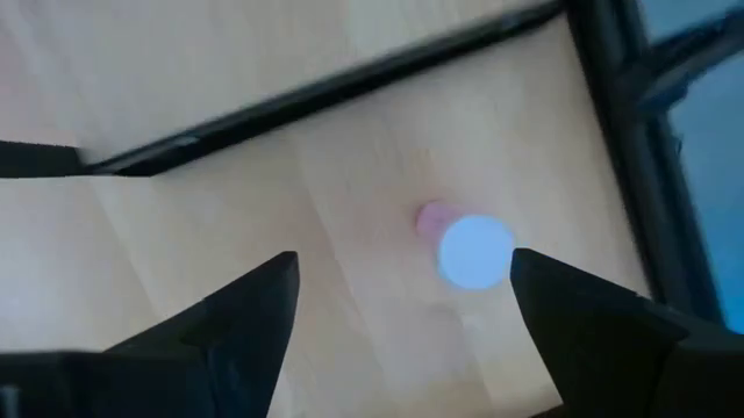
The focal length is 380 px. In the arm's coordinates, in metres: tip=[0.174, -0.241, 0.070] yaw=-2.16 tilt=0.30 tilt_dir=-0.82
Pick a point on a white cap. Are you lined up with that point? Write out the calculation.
White cap: pixel (467, 246)
Spot straight below the gripper: (381, 233)
Gap right in the image: about 0.024 m
Gap up in the image: about 0.004 m
Image right, in the arm's axes = (cos(yaw), sin(yaw)) = (cos(-2.16), sin(-2.16)) = (-0.556, -0.831)
Image up, in the arm's axes = (-sin(yaw), cos(yaw)) = (0.831, -0.556)
Move = gap right * image right + gap up * image up = 0.024 * (-0.556, -0.831) + 0.004 * (0.831, -0.556) = (-0.010, -0.022) m
New position = tip + move = (0.174, -0.241) + (-0.010, -0.022) = (0.164, -0.263) m
Length of the move = sqrt((-0.010)^2 + (-0.022)^2) = 0.024 m
Lined up (within 0.02 m)? 0.024 >= 0.02, so no
